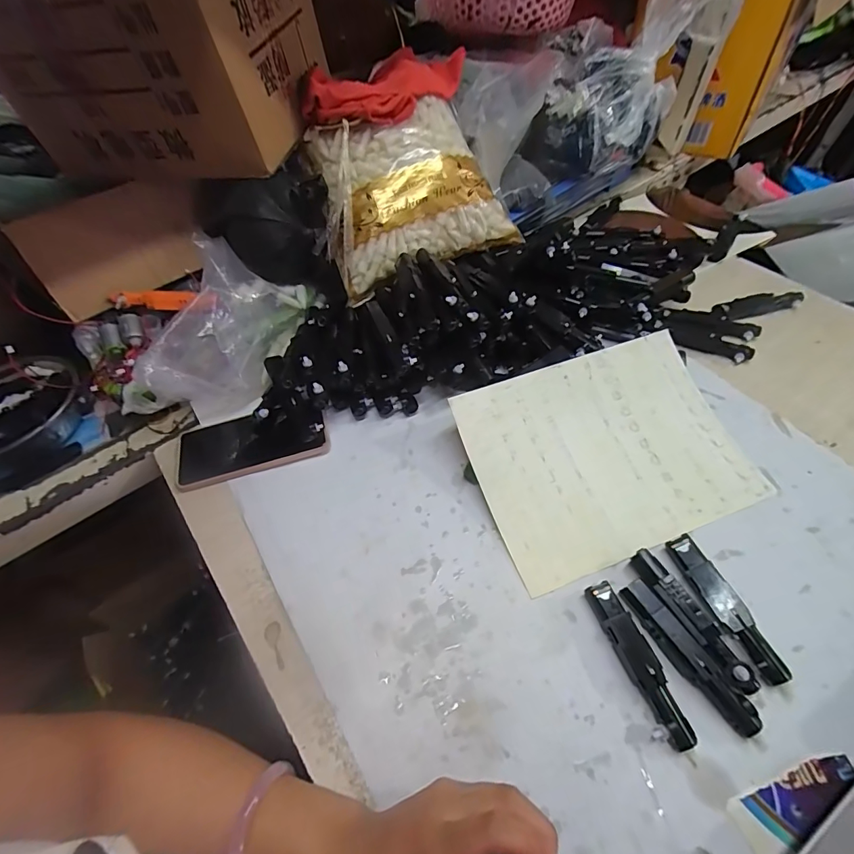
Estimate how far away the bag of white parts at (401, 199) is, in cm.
53.7
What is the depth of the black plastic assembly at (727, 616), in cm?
35.4
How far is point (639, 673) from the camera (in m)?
0.332
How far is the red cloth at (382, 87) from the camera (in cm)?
52.3
